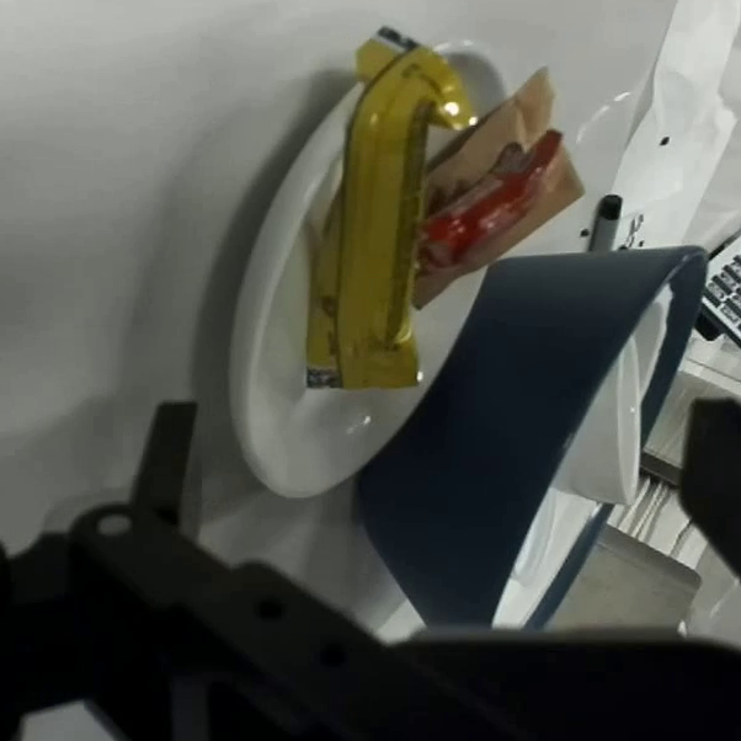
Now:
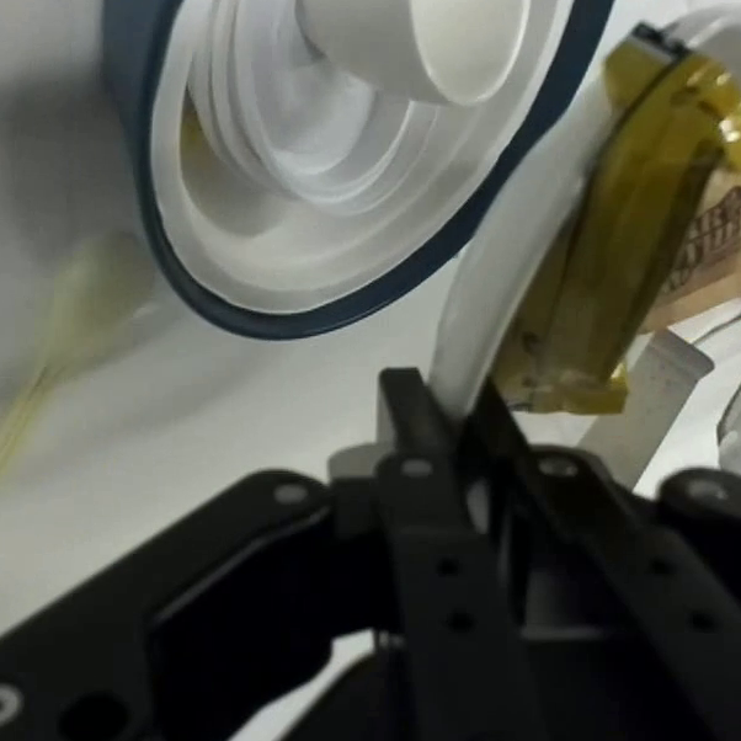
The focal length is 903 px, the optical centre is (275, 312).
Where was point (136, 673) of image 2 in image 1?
on the gripper
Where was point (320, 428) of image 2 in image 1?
hidden
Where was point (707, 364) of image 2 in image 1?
[695, 580]
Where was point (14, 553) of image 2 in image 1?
out of view
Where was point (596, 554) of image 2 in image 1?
on the gripper
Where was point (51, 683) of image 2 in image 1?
on the gripper
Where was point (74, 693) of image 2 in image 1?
on the gripper
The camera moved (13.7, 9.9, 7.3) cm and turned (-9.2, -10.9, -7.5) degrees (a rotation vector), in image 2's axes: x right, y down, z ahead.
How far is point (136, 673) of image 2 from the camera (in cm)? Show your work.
Match in image 1: it moves with the camera, so can't triangulate
Depth ≈ 8.9 cm
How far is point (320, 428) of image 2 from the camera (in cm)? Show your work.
Match in image 1: hidden, so can't triangulate
Depth ≈ 48.0 cm
